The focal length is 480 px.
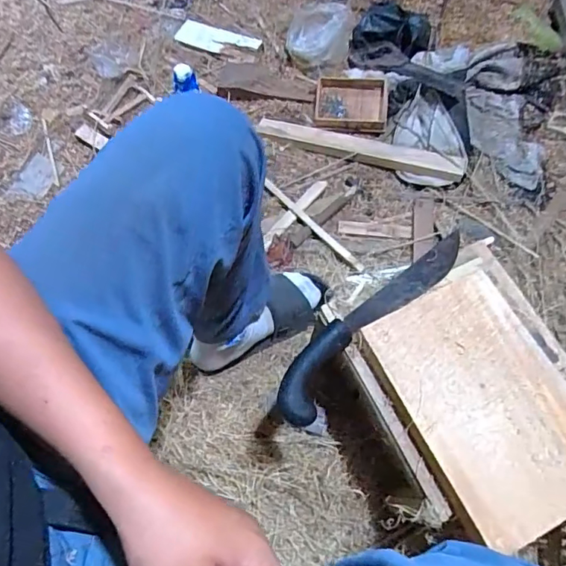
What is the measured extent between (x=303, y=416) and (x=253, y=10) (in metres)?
1.089

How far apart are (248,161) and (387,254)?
604 millimetres

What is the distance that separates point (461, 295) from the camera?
2.062ft

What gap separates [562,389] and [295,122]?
2.515 ft

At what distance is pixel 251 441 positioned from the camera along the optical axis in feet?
2.534

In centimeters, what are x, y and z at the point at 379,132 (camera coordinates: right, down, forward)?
(21.7, -33.8, 107.7)

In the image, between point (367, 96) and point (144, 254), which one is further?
point (367, 96)

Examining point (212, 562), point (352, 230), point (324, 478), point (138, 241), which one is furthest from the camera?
point (352, 230)

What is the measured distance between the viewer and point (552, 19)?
126.0cm

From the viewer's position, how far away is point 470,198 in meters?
1.018

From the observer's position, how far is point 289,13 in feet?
3.998

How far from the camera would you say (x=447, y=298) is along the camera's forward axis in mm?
628

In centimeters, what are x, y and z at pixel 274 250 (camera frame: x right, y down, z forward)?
(-1.7, -6.5, 94.8)

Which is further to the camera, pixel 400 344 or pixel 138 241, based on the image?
pixel 400 344

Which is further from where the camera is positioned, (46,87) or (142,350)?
(46,87)

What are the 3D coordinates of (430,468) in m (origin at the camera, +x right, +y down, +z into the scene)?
(0.173, 0.218, 0.565)

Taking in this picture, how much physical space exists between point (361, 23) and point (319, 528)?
1074mm

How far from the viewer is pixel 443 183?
1.024 metres

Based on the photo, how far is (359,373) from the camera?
620 mm

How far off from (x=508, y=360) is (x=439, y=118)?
64.3cm

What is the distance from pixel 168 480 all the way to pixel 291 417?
11.20 inches

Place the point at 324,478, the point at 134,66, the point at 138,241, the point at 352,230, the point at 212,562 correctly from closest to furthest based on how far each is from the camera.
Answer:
the point at 212,562, the point at 138,241, the point at 324,478, the point at 352,230, the point at 134,66

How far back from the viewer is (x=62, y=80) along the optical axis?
1.127 metres
